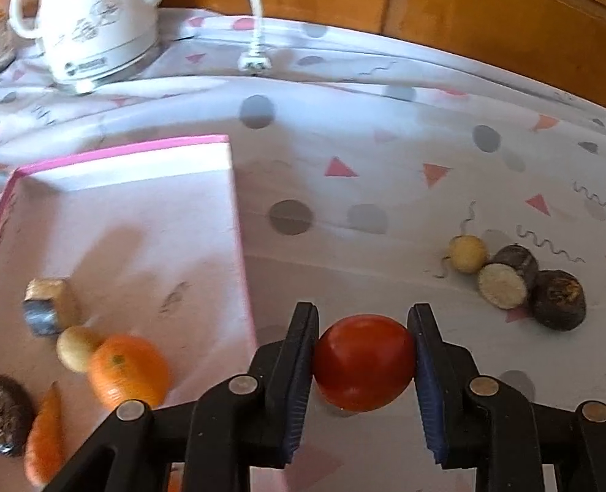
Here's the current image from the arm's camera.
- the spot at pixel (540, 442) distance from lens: 5.8 centimetres.
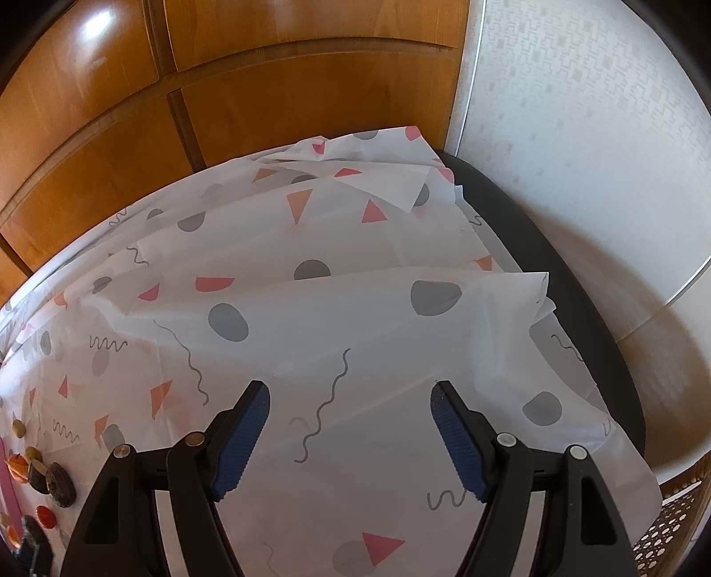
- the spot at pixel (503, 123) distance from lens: 26.9 centimetres.
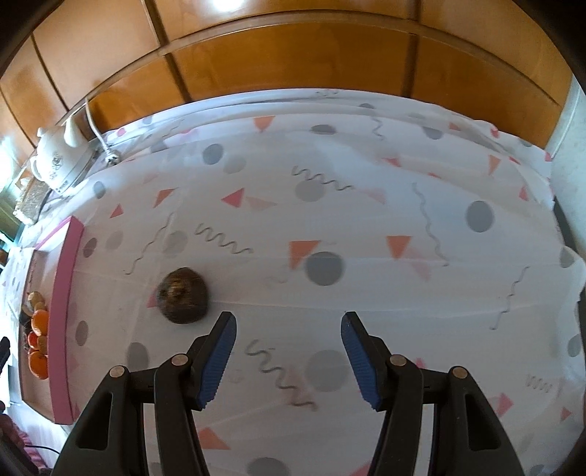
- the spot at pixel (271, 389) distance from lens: 14.0 centimetres.
